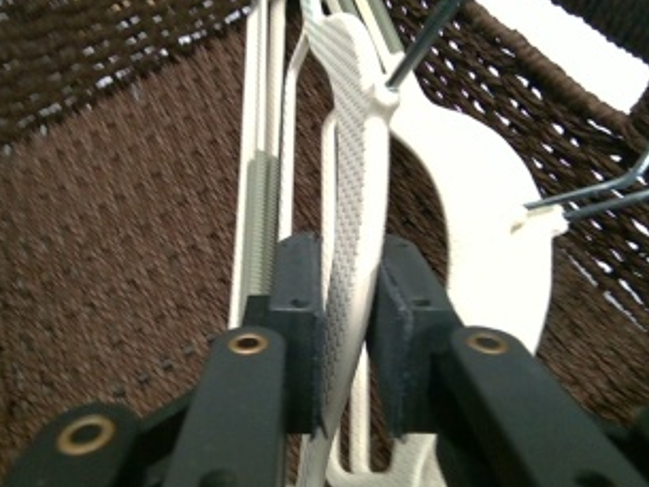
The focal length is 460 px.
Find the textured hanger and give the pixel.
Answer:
(352,213)

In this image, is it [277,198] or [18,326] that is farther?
[18,326]

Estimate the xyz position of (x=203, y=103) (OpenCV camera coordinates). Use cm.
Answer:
(-7.4, -8.6, 27.7)

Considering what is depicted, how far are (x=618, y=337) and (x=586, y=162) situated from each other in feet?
0.25

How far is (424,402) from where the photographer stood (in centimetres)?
7.8

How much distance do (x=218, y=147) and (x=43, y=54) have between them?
112 mm

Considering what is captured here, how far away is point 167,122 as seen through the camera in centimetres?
27.3

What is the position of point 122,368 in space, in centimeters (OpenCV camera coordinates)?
(-9.7, 6.0, 21.5)

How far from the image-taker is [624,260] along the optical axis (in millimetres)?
196

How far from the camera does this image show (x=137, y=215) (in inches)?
9.79

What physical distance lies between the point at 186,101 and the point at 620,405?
0.882ft

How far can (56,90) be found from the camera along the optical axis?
0.881 feet

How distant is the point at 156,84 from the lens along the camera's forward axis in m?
0.29

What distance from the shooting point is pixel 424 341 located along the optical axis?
7.7cm

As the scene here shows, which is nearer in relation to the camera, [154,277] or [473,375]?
[473,375]

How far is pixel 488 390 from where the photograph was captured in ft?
0.20

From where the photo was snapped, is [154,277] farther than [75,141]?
No

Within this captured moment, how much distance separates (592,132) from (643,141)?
0.02m
